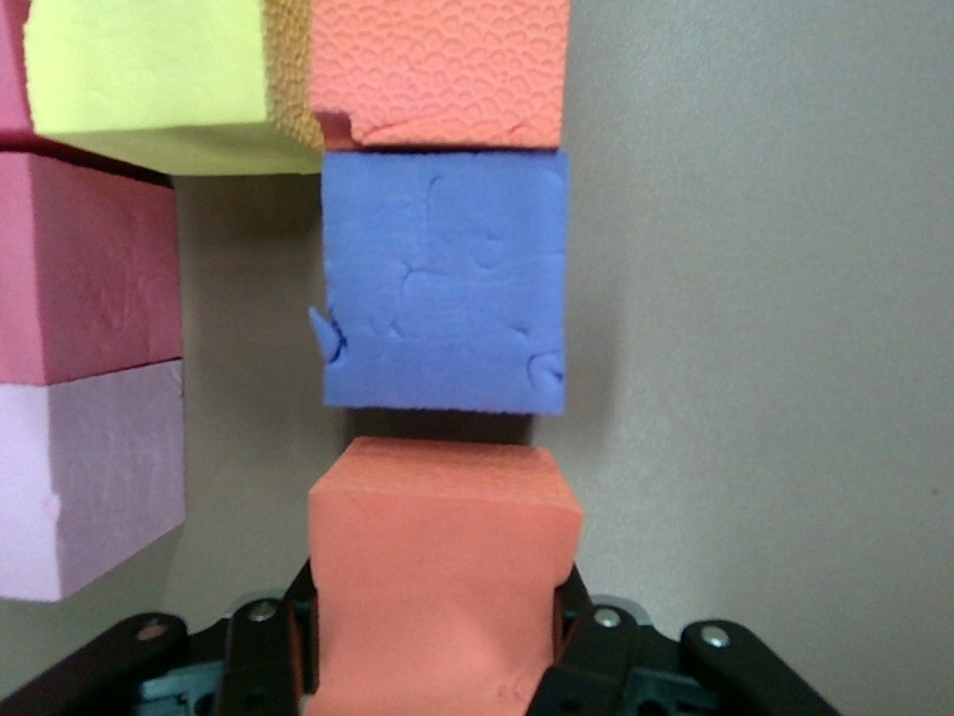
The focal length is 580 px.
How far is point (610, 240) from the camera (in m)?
0.188
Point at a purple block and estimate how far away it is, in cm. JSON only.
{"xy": [444, 285], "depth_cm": 13.7}
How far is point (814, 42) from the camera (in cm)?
17.5
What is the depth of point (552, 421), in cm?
19.7
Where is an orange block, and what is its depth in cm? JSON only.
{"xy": [440, 573], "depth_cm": 12.5}
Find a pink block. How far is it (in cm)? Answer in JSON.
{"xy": [82, 484], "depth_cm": 16.4}
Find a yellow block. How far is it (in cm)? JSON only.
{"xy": [151, 76], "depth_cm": 13.6}
